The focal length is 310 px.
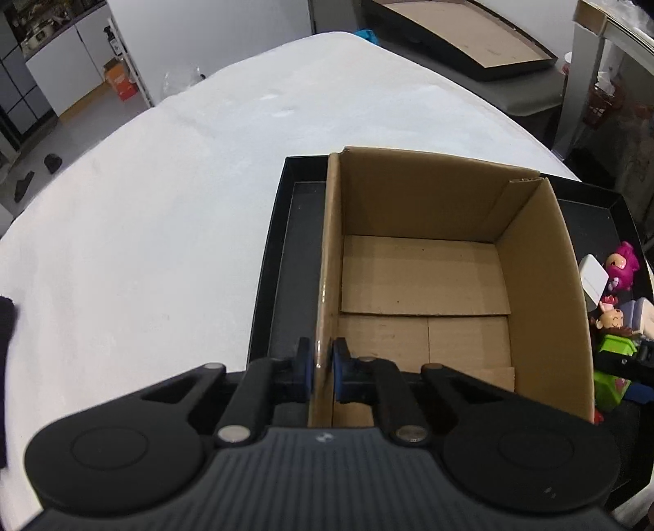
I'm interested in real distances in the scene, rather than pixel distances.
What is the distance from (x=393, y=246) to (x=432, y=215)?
4.2cm

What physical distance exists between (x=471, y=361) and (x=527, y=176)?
133mm

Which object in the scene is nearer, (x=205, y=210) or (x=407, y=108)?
(x=205, y=210)

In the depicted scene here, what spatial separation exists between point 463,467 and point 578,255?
0.960 ft

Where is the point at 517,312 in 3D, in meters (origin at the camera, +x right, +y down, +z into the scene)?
(0.142, 0.030, 0.186)

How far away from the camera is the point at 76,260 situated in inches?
11.26

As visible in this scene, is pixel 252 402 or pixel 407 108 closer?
pixel 252 402

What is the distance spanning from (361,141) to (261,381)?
0.296 meters

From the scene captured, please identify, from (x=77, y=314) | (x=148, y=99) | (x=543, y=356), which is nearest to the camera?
(x=543, y=356)

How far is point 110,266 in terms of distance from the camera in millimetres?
274

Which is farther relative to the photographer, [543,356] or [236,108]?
[236,108]

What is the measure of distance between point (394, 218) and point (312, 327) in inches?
3.94

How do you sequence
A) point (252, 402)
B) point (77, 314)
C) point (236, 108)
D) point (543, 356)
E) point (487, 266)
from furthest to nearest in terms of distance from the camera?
point (236, 108) > point (77, 314) > point (487, 266) > point (543, 356) > point (252, 402)

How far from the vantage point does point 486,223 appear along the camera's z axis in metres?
0.203

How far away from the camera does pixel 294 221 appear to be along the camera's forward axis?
0.873 ft

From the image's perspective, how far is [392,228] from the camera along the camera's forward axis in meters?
0.224

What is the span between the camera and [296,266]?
0.247m

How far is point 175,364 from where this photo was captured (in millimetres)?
221

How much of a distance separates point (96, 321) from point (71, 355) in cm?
5.3

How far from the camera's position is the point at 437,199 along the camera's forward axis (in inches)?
7.47

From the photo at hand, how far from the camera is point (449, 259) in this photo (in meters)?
0.223

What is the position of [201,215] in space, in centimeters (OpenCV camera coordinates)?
(-12.3, -5.7, 28.9)

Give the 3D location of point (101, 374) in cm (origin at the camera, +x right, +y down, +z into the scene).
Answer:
(-21.0, 9.8, 22.0)
